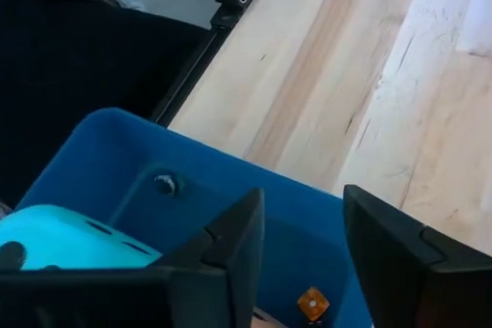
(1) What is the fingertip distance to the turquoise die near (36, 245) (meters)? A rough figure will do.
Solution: Around 0.13 metres to the turquoise die near (36, 245).
